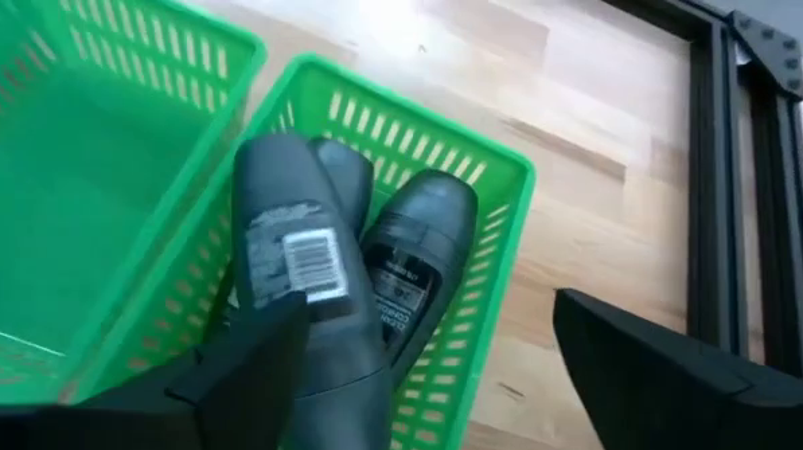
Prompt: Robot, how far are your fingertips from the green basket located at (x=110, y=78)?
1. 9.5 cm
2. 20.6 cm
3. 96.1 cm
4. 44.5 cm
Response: 2.

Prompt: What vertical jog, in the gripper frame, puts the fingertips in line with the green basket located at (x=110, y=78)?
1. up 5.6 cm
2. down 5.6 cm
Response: 1.

